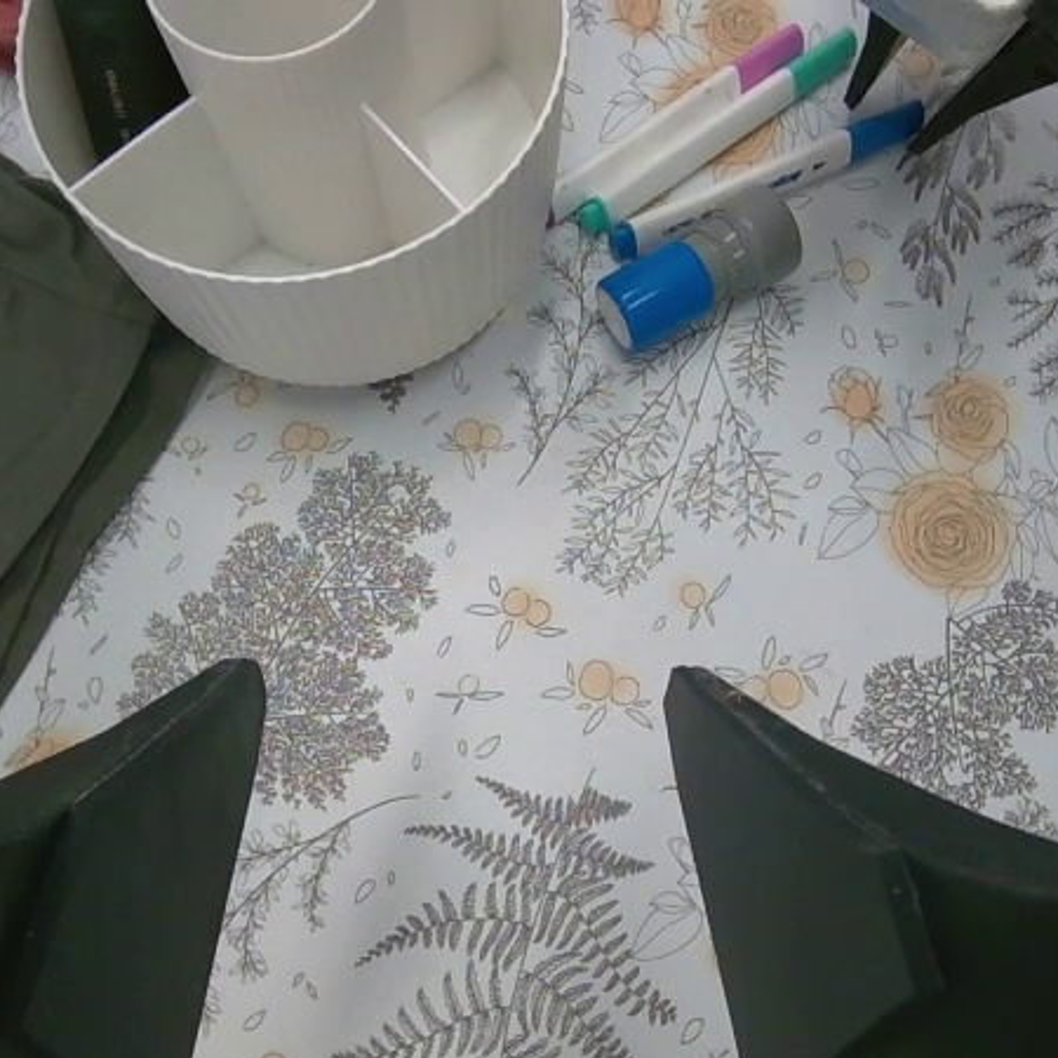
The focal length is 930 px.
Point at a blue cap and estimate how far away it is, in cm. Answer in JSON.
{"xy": [659, 292], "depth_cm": 30.0}
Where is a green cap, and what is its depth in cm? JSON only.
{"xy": [821, 64], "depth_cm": 33.2}
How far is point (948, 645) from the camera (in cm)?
29.8
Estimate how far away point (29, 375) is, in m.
0.31
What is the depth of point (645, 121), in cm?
34.0
